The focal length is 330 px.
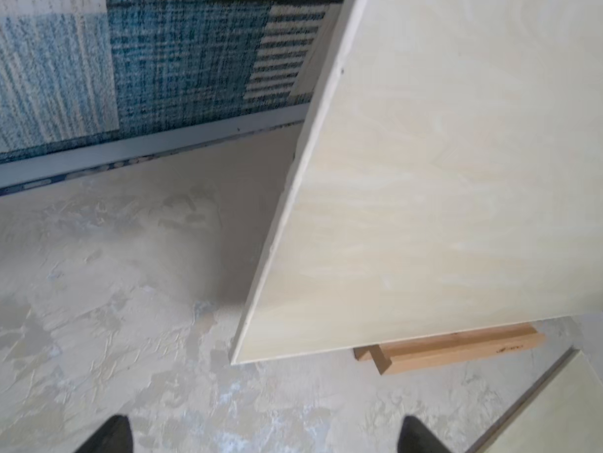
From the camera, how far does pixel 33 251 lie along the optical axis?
236 millimetres

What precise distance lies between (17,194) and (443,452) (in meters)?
0.321

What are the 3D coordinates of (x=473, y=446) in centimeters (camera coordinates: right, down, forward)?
(16.5, 20.1, 33.0)

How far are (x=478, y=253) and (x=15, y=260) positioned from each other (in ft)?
1.066

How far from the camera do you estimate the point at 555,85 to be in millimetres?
144

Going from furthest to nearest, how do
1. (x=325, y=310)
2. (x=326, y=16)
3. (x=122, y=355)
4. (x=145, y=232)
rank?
(x=326, y=16) → (x=145, y=232) → (x=122, y=355) → (x=325, y=310)

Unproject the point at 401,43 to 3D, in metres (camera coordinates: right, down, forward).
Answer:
(0.030, -0.052, 0.108)

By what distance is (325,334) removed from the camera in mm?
229

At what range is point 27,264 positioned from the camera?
0.230 meters

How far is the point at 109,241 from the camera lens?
26.2 centimetres

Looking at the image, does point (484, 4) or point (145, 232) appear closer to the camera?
point (484, 4)

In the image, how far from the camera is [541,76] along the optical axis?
0.452 ft

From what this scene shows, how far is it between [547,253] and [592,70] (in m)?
0.141

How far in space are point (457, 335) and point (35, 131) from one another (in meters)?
0.400

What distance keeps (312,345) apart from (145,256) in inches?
6.11

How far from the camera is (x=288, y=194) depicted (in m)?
0.135

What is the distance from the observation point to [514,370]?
1.283 feet

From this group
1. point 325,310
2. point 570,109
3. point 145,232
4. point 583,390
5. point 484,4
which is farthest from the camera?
point 583,390

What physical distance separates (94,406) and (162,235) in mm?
132

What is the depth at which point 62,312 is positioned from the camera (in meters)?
0.228

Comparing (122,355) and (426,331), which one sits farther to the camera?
(426,331)

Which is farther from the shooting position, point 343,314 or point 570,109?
point 343,314

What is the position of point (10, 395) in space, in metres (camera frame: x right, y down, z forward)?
(-0.195, 0.106, 0.197)
